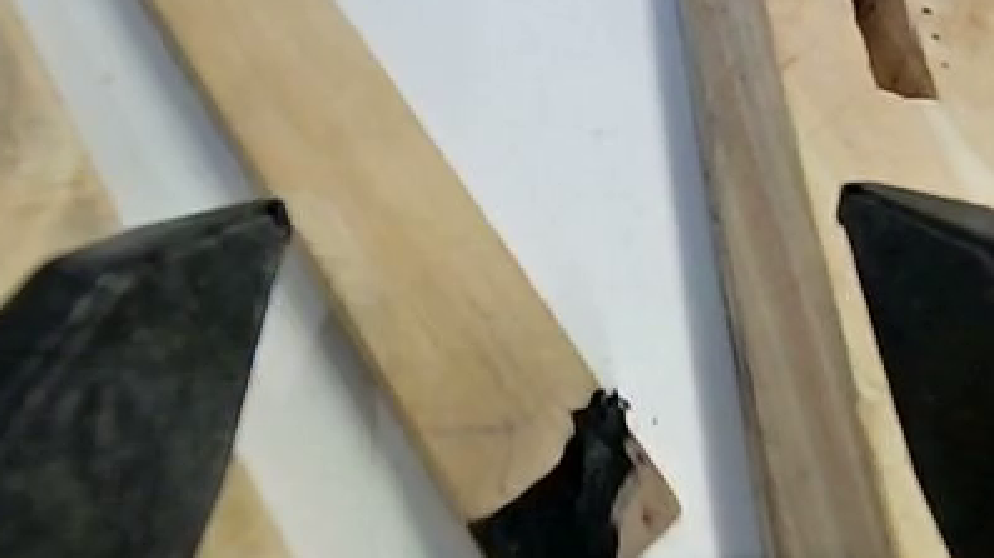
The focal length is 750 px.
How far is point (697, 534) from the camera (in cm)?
12.7
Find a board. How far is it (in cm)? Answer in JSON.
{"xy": [910, 26], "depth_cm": 17.2}
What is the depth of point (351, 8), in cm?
16.1
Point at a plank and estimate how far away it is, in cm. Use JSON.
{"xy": [486, 381], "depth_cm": 11.8}
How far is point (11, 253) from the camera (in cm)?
10.6
